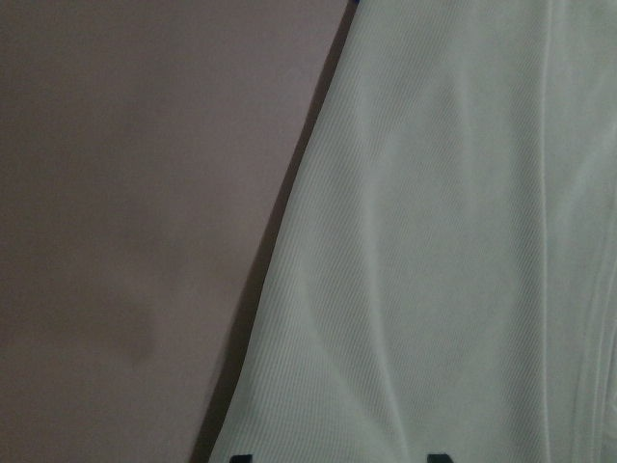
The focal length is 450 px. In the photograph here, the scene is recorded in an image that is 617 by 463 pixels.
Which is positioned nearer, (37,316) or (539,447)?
(37,316)

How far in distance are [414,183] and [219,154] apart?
0.118 m

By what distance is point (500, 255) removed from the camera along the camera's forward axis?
0.300m

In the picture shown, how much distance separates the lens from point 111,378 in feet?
0.607

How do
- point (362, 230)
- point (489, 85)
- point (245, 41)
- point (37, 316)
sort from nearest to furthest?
point (37, 316), point (245, 41), point (362, 230), point (489, 85)

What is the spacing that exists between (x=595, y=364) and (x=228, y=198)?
0.326 meters

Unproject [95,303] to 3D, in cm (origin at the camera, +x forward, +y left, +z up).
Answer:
(18.2, 8.6, -2.8)

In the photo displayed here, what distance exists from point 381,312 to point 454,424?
0.092 m

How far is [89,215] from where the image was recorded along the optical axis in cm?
18.1

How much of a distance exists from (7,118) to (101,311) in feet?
0.268

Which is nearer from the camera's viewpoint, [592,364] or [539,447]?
[539,447]

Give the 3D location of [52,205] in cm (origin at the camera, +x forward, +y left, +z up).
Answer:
(17.4, 10.0, 1.1)

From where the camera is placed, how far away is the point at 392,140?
255mm

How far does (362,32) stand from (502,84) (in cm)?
11.4

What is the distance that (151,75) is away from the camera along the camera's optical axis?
19.2 cm

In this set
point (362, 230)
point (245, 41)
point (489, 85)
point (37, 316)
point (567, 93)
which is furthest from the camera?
point (567, 93)

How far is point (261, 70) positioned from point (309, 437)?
0.177 m

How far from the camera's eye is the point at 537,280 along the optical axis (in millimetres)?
319

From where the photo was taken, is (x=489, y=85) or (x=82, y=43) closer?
(x=82, y=43)

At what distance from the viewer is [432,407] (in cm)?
26.6

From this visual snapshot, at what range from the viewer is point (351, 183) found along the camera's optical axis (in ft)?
0.794

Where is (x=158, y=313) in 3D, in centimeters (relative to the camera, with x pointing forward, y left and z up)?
(19.4, 6.5, -3.5)

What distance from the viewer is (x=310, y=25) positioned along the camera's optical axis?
0.755 feet
